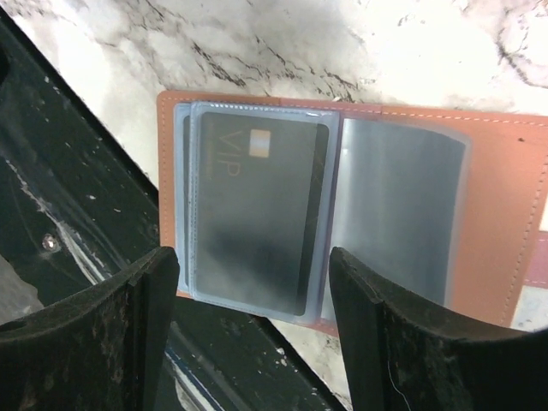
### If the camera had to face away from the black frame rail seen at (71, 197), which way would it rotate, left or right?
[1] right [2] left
1

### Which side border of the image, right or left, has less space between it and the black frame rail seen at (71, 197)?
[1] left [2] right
1

